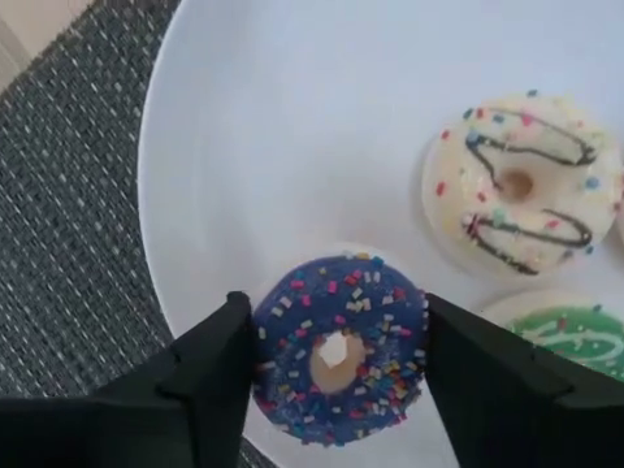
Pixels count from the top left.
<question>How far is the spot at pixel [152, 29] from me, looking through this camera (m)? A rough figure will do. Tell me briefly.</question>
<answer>Close to 0.14 m.</answer>
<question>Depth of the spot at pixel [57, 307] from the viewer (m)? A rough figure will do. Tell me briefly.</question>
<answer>It's roughly 0.15 m from the lens.</answer>
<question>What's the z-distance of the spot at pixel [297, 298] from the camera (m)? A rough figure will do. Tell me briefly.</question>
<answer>Its depth is about 0.09 m.</answer>
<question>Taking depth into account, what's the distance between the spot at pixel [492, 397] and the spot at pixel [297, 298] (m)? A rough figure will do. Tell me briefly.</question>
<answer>About 0.04 m.</answer>
